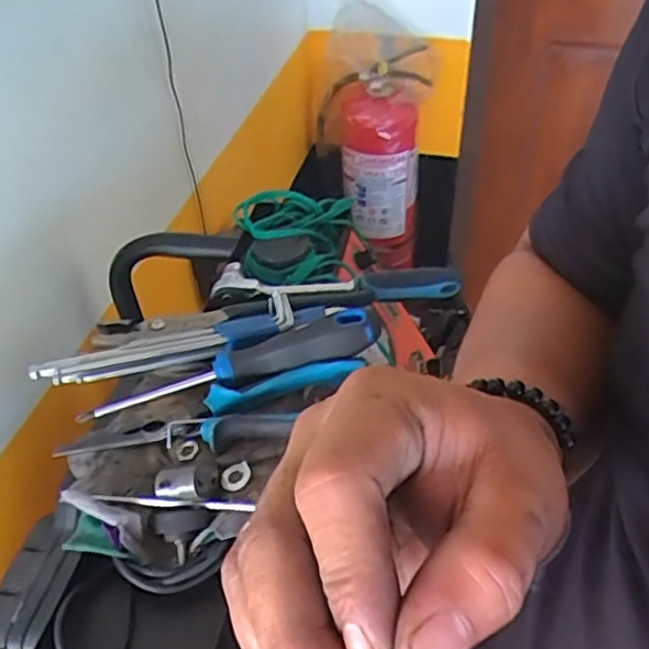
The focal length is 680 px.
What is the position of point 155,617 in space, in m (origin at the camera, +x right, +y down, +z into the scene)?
(-0.092, 0.159, 0.370)

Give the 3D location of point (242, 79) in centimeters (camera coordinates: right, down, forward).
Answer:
(-12.6, -37.7, 105.3)

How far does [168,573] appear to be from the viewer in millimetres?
370

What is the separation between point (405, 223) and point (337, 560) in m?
1.285

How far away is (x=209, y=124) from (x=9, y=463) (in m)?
0.590

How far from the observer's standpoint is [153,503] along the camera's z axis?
15.49 inches

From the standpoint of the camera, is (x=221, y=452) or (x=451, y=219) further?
(x=451, y=219)

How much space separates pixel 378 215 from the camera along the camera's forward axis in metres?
1.357

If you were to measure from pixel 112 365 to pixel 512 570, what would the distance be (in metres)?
0.341

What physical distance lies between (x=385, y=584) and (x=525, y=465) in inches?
2.40

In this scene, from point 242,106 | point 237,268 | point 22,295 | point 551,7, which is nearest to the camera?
point 237,268

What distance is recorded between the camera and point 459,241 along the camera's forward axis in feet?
4.981

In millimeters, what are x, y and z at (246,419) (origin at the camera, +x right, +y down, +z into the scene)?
(-47, 58, 414)

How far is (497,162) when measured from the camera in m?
1.443

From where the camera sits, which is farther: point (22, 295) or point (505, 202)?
point (505, 202)

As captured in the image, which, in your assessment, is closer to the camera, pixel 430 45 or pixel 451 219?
pixel 430 45

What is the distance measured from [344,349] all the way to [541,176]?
3.589 ft

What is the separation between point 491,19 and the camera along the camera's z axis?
1.253m

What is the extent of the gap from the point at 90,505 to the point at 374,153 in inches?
38.92

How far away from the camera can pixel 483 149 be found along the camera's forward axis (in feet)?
4.665

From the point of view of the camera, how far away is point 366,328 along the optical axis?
1.431 feet

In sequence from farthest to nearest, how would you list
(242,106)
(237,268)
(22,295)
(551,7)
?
(551,7)
(242,106)
(22,295)
(237,268)

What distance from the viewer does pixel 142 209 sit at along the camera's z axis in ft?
3.784
